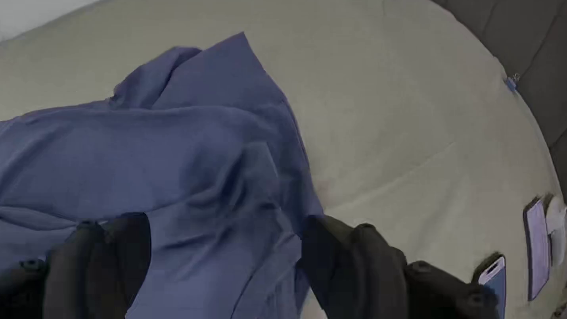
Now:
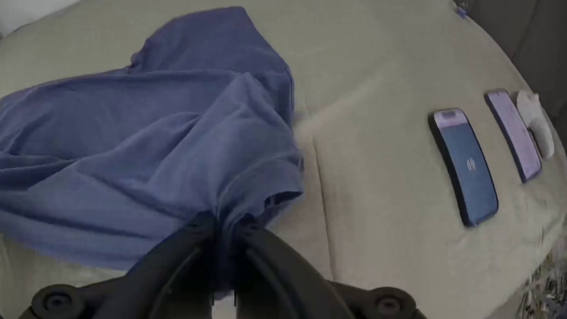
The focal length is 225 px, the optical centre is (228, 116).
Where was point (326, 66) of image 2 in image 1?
[387, 224]
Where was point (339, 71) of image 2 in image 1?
[402, 231]
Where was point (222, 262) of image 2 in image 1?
moved
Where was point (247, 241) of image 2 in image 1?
on the gripper
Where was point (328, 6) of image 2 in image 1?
[381, 86]
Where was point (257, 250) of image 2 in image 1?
on the gripper
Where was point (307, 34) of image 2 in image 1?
[363, 153]
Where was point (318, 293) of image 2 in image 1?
on the gripper
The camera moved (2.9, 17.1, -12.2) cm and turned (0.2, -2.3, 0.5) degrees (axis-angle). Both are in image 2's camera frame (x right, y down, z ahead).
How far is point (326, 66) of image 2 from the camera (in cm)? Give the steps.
In image 1: (387, 224)
Lens distortion: too large to triangulate
Estimated depth ~ 28.1 cm
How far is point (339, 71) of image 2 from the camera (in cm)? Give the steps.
In image 1: (402, 231)
Lens distortion: too large to triangulate
Estimated depth ~ 27.2 cm
